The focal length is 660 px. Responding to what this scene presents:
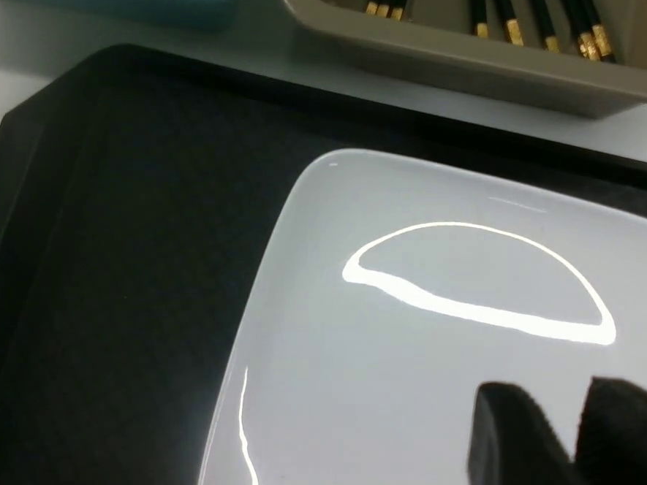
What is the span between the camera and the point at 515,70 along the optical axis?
0.32 m

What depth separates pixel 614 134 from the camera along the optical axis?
0.40 metres

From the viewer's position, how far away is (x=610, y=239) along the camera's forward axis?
0.37m

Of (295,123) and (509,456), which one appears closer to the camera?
(509,456)

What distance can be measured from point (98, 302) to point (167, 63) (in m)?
0.15

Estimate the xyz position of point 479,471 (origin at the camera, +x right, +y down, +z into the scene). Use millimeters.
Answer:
(21, 31, 90)

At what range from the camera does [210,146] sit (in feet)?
1.30

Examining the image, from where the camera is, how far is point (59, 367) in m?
0.36

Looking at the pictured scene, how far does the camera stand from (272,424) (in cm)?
35.1

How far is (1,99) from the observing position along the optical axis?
0.41 metres

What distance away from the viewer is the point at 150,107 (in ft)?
1.32

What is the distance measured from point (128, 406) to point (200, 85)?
19.4 centimetres

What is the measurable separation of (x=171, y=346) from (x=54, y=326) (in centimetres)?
6.8

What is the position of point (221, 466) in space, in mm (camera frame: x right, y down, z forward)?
(-53, 117, 344)

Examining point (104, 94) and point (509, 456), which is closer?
point (509, 456)

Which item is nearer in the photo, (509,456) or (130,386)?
(509,456)

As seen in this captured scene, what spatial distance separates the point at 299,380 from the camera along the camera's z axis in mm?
357

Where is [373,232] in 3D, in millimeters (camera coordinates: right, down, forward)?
(28, -6, 378)

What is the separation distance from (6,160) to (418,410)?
26.5 centimetres

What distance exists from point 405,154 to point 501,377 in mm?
138

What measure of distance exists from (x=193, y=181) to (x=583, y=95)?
222mm
